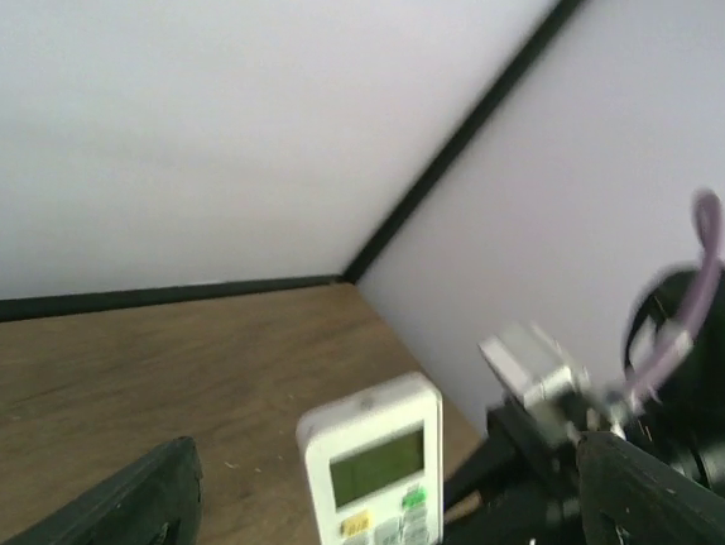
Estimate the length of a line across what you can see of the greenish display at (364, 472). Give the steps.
Real span ≈ 3.7 cm
Edge pixels: (332, 485), (422, 449)
Span in pixels = √((422 - 332)² + (485 - 449)²) = 97 px
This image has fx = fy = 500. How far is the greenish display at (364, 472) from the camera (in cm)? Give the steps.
Distance from the camera = focal length · real span / span in pixels = 500 · 3.7 / 97 = 19.1 cm
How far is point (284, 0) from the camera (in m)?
0.444
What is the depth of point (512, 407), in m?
0.266
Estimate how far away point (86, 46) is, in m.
0.365
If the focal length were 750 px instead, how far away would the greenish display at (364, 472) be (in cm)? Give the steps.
Distance from the camera = focal length · real span / span in pixels = 750 · 3.7 / 97 = 28.6 cm
